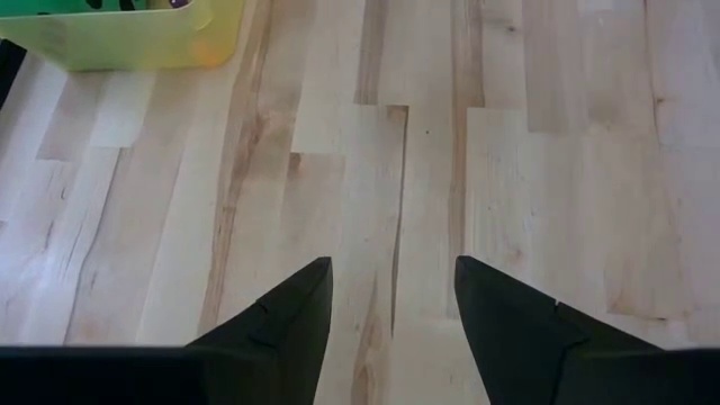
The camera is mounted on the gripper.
How far does the hand have to reach forward to get level with the yellow bin located at (183, 37)?
Answer:
Around 0.204 m.
how much up/down does the arm need to go, in the end effector's frame, to face the yellow bin located at (183, 37) straight on
Answer:
Up 0.082 m.
Determine the left-right offset of the yellow bin located at (183, 37) from the fingertips.
Answer:
Left 0.147 m.
